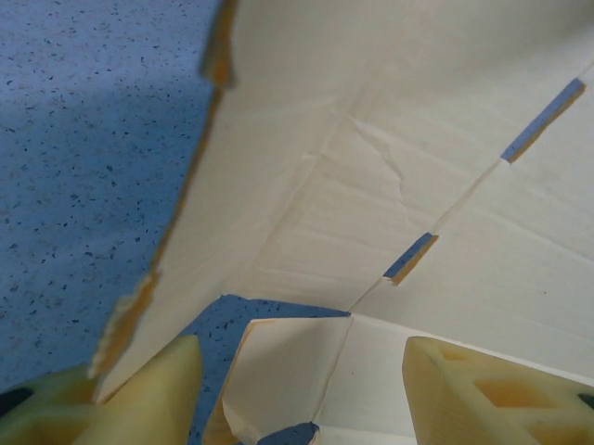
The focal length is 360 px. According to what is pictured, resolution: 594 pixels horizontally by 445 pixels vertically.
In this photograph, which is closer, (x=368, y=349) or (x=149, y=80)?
(x=368, y=349)

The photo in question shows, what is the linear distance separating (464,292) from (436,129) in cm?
5.9

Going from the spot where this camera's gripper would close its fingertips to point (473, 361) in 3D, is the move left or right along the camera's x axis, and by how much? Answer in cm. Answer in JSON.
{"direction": "right", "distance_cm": 3.5}

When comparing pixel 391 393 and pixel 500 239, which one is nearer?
pixel 500 239

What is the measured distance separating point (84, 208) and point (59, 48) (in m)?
0.136

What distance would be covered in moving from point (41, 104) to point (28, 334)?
14.8cm

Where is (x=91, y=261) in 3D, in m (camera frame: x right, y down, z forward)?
(-0.111, 0.022, 0.194)

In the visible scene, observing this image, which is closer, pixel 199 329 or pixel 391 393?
pixel 391 393

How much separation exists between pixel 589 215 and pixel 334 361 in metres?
0.081

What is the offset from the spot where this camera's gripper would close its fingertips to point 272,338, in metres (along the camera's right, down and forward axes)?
(-0.008, -0.002, 0.006)

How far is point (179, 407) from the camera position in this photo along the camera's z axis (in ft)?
0.261

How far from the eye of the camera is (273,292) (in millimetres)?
99

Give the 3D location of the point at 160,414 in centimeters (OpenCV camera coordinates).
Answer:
(-2.7, 3.8, 7.0)

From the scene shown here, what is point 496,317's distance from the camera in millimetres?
118

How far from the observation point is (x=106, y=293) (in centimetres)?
18.8

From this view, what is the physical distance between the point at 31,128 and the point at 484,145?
0.835 feet

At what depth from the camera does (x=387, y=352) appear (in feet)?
0.388

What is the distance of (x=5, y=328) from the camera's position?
0.169 meters

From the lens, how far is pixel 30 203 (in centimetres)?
20.0

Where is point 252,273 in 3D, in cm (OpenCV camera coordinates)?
(-1.1, 1.4, 9.4)

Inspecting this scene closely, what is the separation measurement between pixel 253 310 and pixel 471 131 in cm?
16.1

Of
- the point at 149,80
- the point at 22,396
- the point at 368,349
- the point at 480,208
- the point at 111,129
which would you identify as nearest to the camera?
the point at 22,396

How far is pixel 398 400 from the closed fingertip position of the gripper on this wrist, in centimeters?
5.3

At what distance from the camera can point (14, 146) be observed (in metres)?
0.213

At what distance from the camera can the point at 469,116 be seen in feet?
0.225

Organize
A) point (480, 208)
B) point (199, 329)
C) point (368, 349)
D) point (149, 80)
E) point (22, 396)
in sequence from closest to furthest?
1. point (22, 396)
2. point (480, 208)
3. point (368, 349)
4. point (199, 329)
5. point (149, 80)

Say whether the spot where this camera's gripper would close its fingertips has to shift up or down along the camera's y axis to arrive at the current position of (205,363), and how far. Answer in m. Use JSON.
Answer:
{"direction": "down", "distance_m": 0.039}
